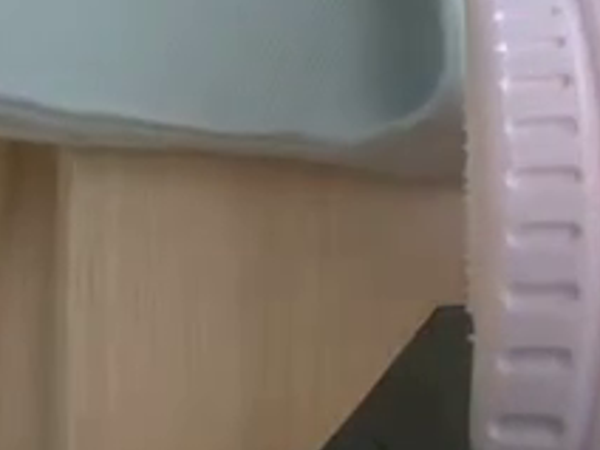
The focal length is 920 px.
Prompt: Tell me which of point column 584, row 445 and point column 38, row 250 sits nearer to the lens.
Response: Point column 584, row 445.

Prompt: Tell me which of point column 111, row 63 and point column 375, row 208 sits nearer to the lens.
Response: Point column 111, row 63.

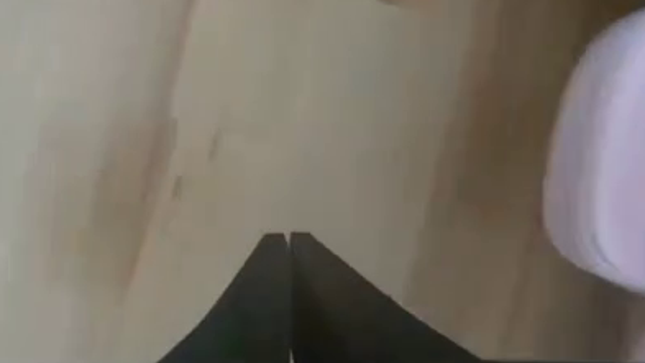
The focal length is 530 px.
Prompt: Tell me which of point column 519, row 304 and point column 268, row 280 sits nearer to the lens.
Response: Point column 268, row 280.

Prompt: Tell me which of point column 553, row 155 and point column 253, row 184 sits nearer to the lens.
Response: Point column 553, row 155.

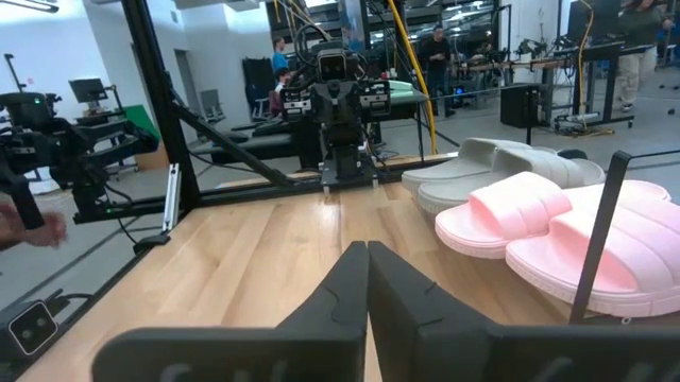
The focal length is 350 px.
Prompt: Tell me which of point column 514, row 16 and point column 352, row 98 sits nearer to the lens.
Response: Point column 352, row 98.

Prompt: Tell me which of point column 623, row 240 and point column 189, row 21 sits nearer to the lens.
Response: Point column 623, row 240.

